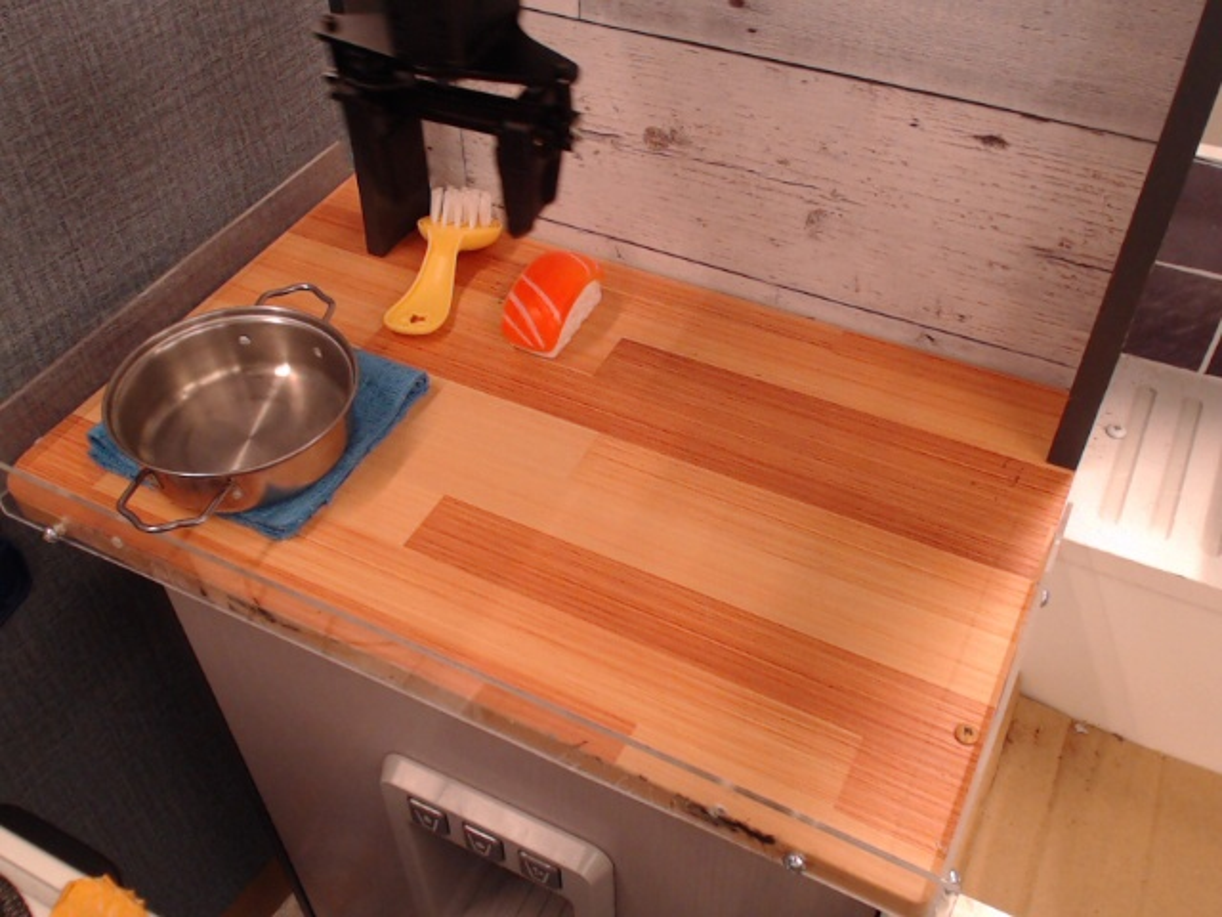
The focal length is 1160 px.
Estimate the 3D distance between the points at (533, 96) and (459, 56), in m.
0.029
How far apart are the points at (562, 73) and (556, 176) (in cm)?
5.4
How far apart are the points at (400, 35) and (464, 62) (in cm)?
2.4
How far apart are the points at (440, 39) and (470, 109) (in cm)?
3.1
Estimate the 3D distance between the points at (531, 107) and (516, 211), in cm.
4.2
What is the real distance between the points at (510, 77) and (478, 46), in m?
0.020
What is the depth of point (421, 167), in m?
0.469
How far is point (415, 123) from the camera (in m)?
0.456
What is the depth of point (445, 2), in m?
0.378
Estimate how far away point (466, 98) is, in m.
0.418
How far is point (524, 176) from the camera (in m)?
0.416
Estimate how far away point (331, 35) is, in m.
0.416
